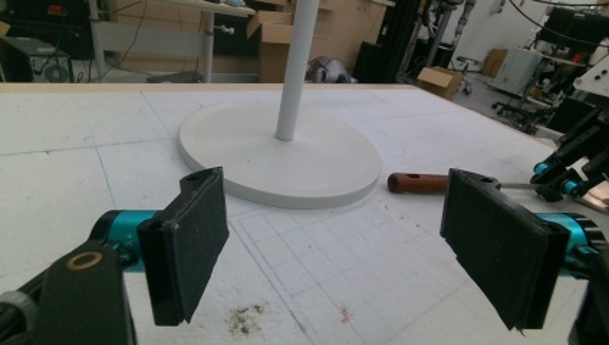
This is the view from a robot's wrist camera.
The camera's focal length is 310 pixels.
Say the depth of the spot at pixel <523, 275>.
2.7 inches
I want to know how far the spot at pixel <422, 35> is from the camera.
140.2 inches
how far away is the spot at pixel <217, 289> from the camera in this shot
6.9 inches
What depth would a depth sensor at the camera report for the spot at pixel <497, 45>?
172.4 inches
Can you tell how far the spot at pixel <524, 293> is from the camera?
2.7 inches
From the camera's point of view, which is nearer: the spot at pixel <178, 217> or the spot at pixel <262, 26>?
the spot at pixel <178, 217>
